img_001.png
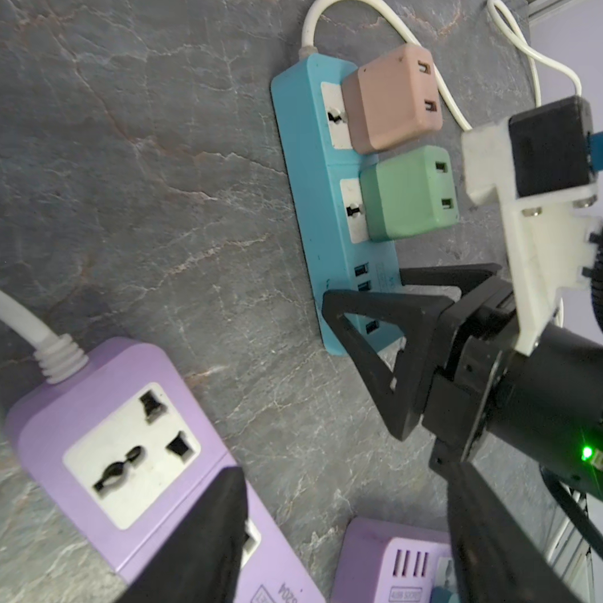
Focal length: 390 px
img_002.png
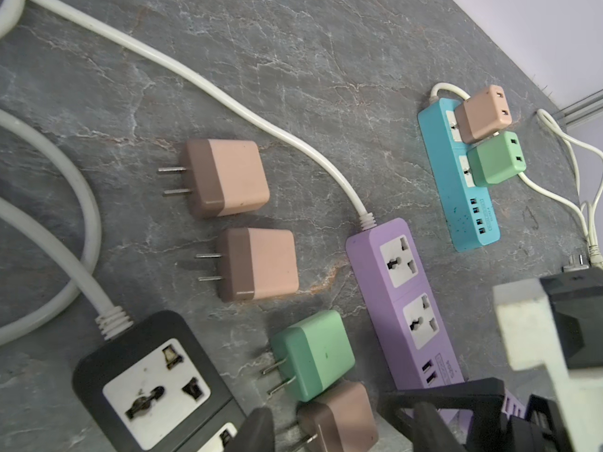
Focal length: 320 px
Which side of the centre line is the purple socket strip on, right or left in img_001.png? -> Left.
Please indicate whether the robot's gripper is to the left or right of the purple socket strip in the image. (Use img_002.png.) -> Left.
